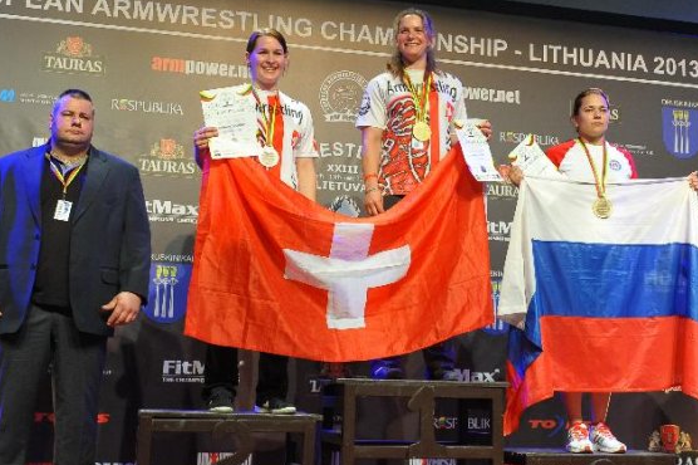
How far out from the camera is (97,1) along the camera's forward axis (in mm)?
4989

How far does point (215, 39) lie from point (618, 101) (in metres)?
2.33

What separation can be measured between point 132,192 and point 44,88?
1361mm

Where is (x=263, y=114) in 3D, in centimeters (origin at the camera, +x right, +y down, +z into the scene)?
(-35, -49, 400)

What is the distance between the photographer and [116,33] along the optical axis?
16.4ft

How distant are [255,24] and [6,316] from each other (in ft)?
7.32

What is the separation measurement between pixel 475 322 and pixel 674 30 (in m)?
2.81

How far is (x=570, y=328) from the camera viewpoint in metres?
4.01

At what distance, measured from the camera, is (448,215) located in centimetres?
397

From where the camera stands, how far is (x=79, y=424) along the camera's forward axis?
366cm

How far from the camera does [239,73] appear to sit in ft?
16.6

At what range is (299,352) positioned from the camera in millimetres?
3797

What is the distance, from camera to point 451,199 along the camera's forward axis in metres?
3.98

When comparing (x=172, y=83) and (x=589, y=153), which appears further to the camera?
(x=172, y=83)

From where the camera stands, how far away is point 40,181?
3726 mm

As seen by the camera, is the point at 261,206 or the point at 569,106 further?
the point at 569,106

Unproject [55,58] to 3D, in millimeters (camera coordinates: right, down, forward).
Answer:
(-1469, -875, 4903)

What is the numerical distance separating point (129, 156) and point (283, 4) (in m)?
1.16

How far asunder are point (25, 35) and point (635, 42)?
3.40 m

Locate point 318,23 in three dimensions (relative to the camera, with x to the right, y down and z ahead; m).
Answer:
(-0.17, -1.13, 5.20)

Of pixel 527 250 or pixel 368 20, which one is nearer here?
pixel 527 250
